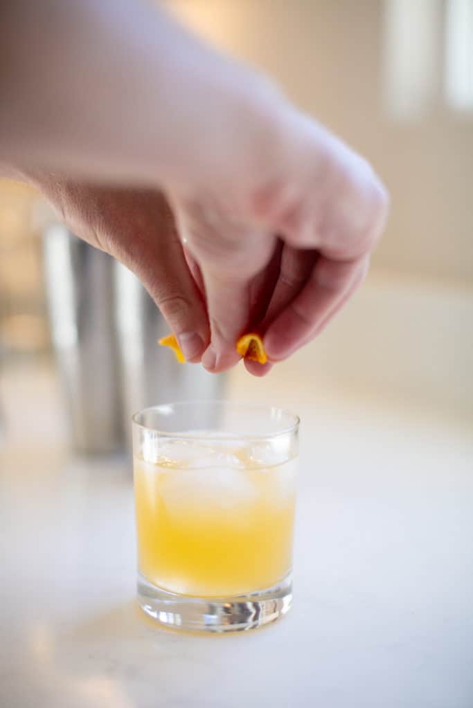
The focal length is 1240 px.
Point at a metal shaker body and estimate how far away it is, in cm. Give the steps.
Location: (84, 338)
Edges: (63, 226), (99, 451)
Span in the image = sqrt((99 - 63)**2 + (451 - 226)**2) = 228 px
Real span ~ 14.4 cm
Depth = focal length * real span / span in the image = 1240 * 14.4 / 228 = 78.3 cm
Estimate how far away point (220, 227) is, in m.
0.407
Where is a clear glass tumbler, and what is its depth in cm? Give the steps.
Location: (215, 513)
Edges: (213, 401), (215, 630)
Span in the image = sqrt((215 - 213)**2 + (630 - 401)**2) = 229 px
Real span ~ 10.0 cm
Depth = focal length * real span / span in the image = 1240 * 10.0 / 229 = 54.1 cm
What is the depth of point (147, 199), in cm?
53.9
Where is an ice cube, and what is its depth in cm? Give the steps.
Location: (206, 490)
Edges: (161, 493), (254, 487)
Span in the image = sqrt((254 - 161)**2 + (493 - 487)**2) = 93 px
Real span ~ 4.0 cm
Depth = focal length * real span / span in the image = 1240 * 4.0 / 93 = 53.3 cm
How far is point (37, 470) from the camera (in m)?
0.788
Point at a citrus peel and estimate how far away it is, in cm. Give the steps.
Location: (242, 348)
Edges: (157, 342), (264, 349)
Span in the image = sqrt((264 - 157)**2 + (349 - 342)**2) = 107 px
Real span ~ 4.5 cm
Depth = focal length * real span / span in the image = 1240 * 4.5 / 107 = 52.1 cm
